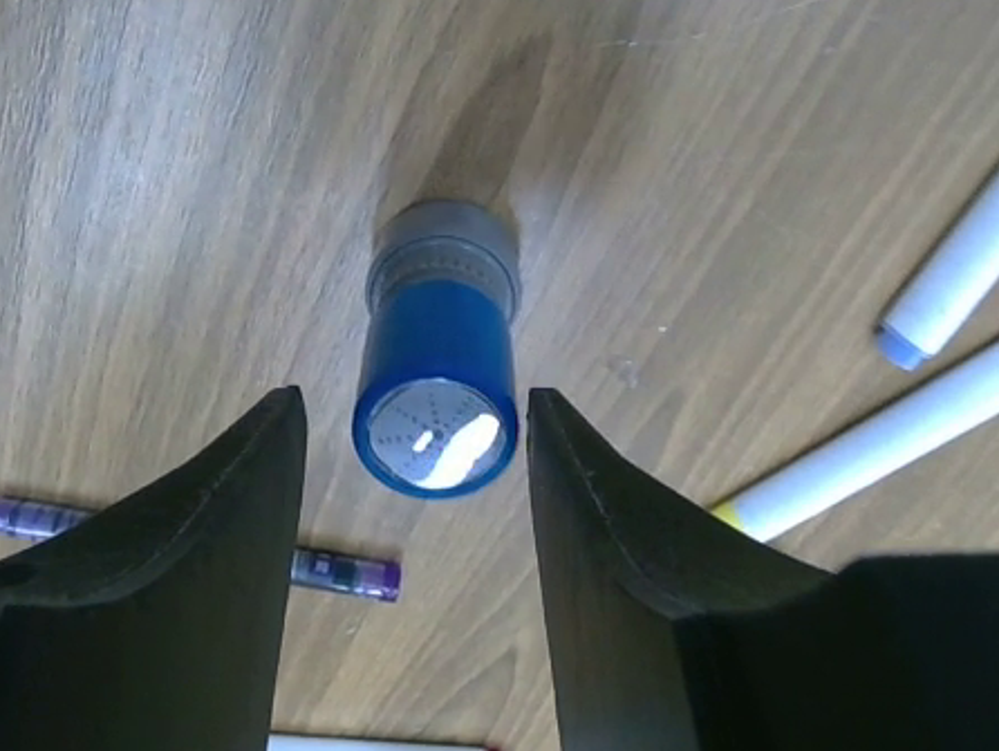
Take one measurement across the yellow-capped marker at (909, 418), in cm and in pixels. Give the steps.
Actual size ≈ 1.5 cm
Endpoints: (897, 397), (929, 454)
Apparent size = sqrt((929 - 897)^2 + (454 - 397)^2) = 65 px
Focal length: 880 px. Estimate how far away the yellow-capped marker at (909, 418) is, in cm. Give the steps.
Distance = focal length * actual size / apparent size = 880 * 1.5 / 65 = 20.3 cm
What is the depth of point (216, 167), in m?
0.189
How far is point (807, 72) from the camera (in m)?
0.176
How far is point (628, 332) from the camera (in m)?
0.206
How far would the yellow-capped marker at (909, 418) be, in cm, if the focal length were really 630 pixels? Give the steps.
Distance = focal length * actual size / apparent size = 630 * 1.5 / 65 = 14.5 cm
